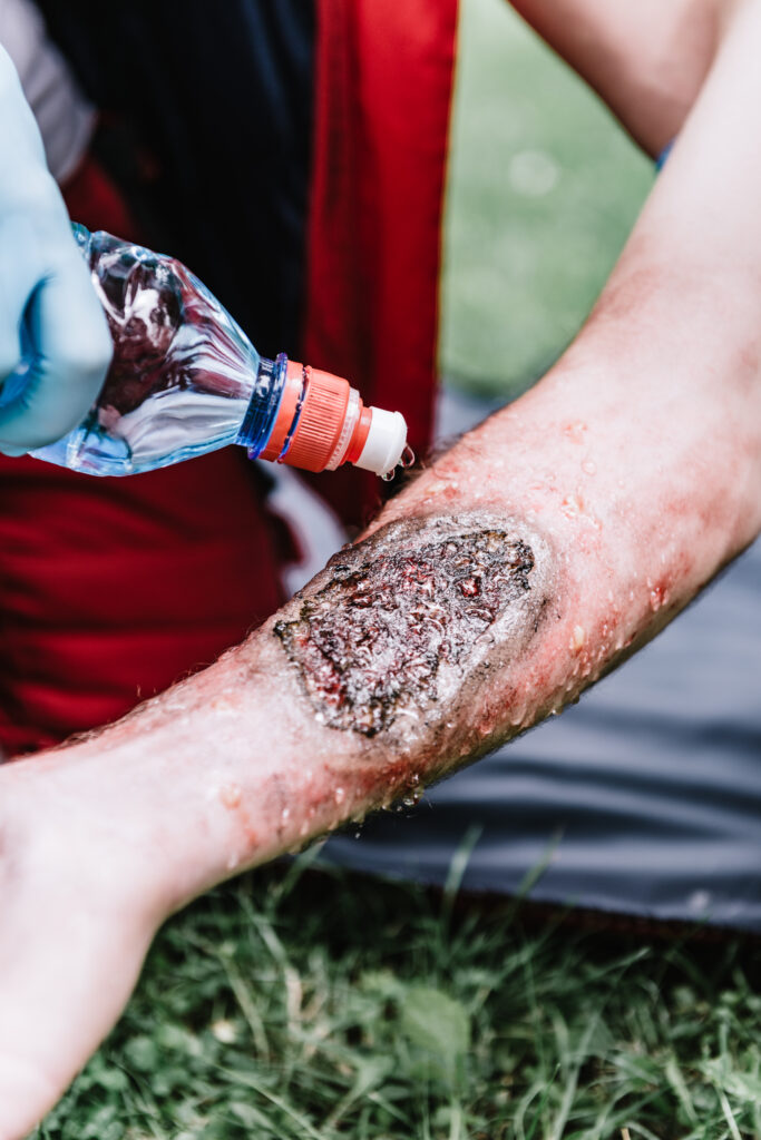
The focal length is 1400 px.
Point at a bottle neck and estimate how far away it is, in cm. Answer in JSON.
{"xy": [264, 406], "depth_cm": 41.5}
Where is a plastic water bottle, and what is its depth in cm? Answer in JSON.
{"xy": [205, 382], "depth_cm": 42.4}
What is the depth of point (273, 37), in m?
0.567
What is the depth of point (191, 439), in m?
0.434
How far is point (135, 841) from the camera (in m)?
0.328
